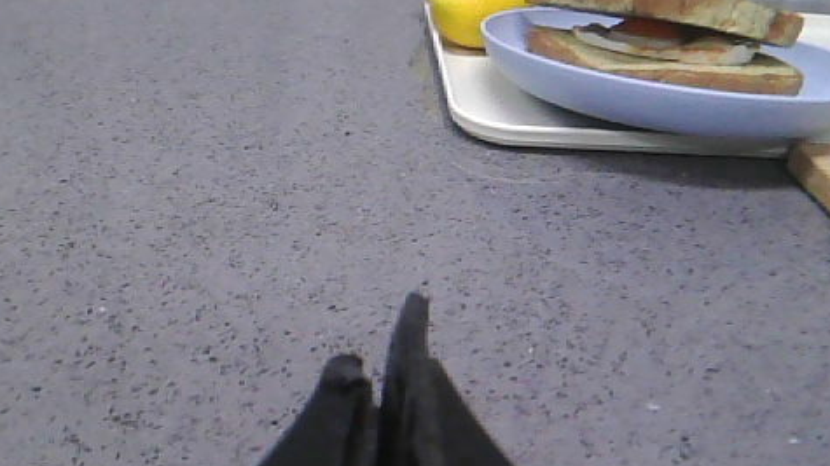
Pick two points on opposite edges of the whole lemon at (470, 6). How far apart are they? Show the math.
Physical size: about 5.4 cm
Opposite edges: (432, 6), (514, 6)
Size in the image = 514 - 432 = 82 px
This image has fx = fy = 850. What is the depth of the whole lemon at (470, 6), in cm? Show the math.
Depth = focal length * physical size / size in the image = 850 * 5.4 / 82 = 56.0 cm
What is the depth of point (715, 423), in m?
0.28
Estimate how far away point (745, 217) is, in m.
0.41
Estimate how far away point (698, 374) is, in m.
0.30
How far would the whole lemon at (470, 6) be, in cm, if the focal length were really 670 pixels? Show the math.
Depth = focal length * physical size / size in the image = 670 * 5.4 / 82 = 44.1 cm
